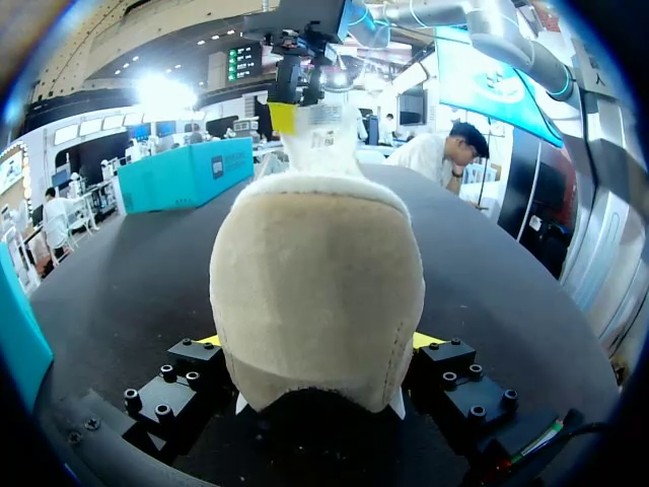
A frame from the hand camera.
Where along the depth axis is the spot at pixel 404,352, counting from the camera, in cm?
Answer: roughly 5.8 cm
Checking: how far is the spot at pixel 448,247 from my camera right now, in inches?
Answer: roughly 10.3 in
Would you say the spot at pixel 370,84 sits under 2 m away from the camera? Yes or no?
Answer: no
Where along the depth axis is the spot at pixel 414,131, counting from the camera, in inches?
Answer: roughly 170.9 in
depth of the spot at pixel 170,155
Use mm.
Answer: roughly 342 mm
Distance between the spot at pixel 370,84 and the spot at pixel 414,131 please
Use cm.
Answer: roughly 182.0 cm
